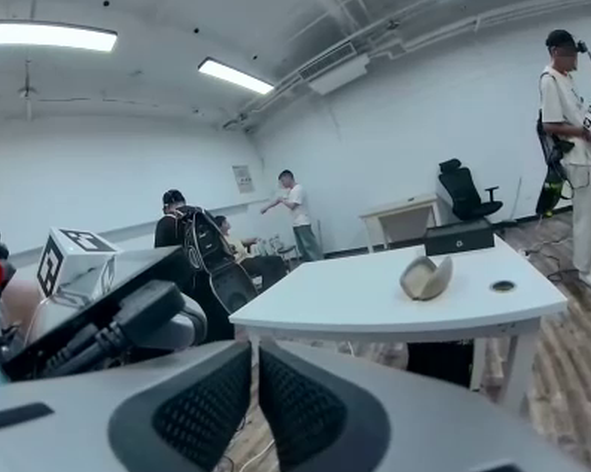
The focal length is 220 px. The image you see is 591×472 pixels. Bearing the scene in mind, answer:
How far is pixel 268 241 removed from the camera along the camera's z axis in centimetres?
412.1

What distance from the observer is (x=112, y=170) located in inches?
85.55

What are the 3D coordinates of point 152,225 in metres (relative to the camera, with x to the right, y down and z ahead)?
(-1.848, -0.128, 2.561)

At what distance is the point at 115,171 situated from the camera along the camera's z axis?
2.208 m

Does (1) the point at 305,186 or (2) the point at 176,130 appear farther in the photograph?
(1) the point at 305,186

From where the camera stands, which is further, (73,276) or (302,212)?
(302,212)

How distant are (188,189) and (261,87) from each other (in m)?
1.817

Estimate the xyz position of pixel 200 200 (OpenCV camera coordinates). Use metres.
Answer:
(-1.442, -0.549, 3.206)

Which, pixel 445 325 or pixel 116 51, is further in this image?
pixel 116 51

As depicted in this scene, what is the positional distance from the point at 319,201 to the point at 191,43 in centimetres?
318.4

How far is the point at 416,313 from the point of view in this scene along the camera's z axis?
1.607 ft

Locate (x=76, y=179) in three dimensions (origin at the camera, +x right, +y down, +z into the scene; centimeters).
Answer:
(-248.5, -65.1, 180.9)

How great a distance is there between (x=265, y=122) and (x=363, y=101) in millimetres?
1989

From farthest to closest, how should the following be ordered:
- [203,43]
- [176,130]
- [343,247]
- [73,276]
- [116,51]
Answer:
[343,247], [176,130], [203,43], [116,51], [73,276]

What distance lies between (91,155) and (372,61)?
4383 millimetres

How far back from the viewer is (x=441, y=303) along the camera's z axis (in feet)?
1.611

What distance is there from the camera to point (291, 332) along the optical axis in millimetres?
627

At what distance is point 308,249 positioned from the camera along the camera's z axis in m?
3.437

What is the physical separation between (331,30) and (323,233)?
3.320 meters

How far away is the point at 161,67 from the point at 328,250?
395.1cm

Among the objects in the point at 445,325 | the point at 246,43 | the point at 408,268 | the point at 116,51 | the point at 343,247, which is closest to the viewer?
the point at 445,325

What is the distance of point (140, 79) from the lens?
2.114 metres

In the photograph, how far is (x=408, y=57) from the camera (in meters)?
2.855
